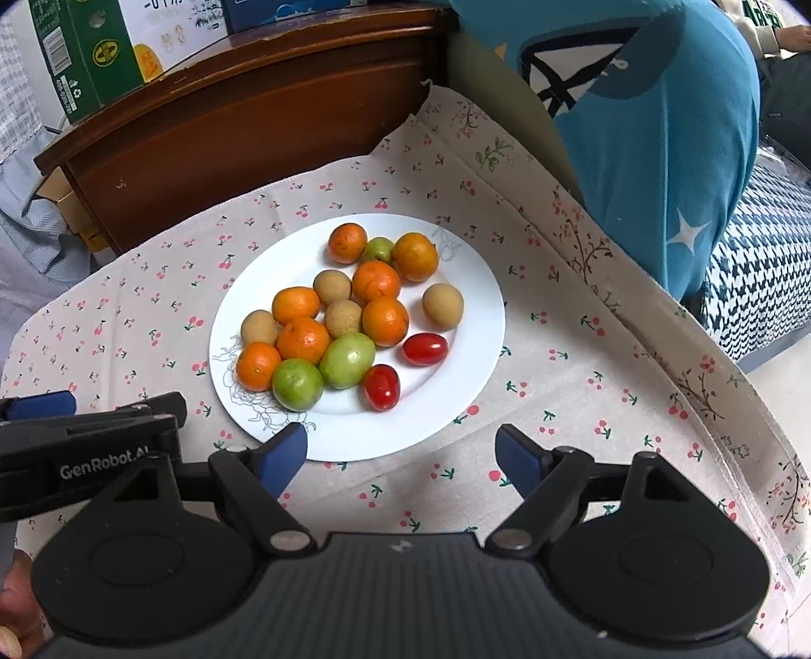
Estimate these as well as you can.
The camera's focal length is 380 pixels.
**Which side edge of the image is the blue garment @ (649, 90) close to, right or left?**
Right.

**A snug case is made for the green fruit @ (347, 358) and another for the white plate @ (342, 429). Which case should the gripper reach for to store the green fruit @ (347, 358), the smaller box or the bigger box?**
The smaller box.

